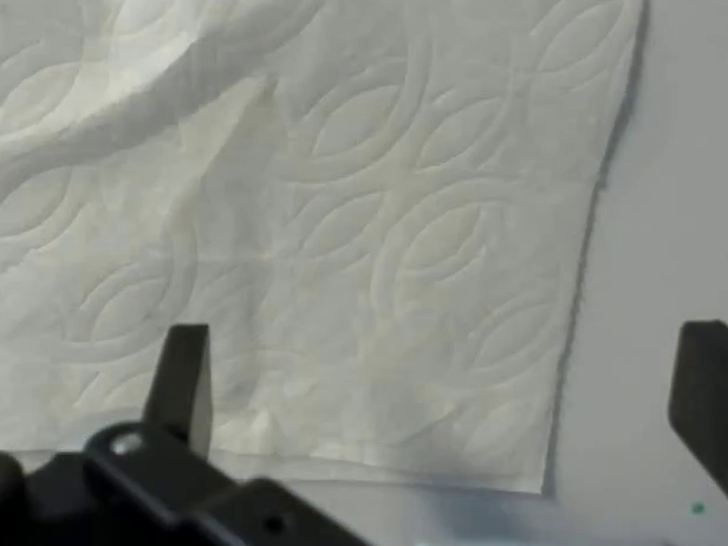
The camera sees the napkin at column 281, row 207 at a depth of 21.8 centimeters.
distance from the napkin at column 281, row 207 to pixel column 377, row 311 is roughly 3.9 centimeters
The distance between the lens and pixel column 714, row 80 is 23.0 centimeters.
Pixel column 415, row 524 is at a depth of 26.1 centimeters.
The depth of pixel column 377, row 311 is 23.3 centimeters.
